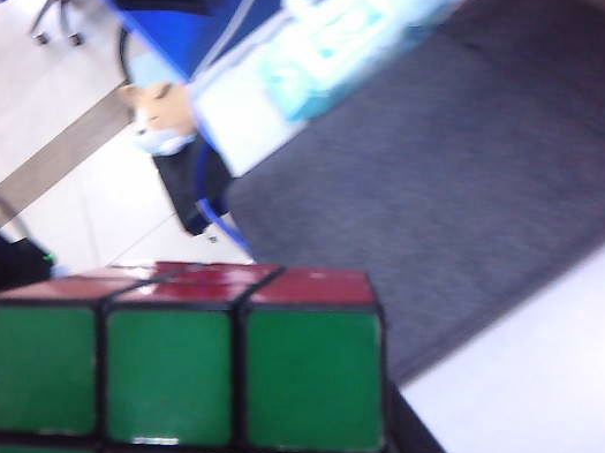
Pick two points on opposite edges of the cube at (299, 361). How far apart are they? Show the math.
Physical span ≈ 1.8 cm
Edge pixels: (245, 363), (382, 360)
Span in pixels = √((382 − 245)² + (363 − 360)²) = 137 px
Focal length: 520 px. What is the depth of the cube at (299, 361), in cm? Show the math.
Distance = focal length × physical span / span in pixels = 520 × 1.8 / 137 = 6.8 cm
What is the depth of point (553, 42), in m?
0.505
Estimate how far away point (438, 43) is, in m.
0.574
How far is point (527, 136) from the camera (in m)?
0.471
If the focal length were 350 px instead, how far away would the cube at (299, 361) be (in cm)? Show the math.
Distance = focal length × physical span / span in pixels = 350 × 1.8 / 137 = 4.6 cm
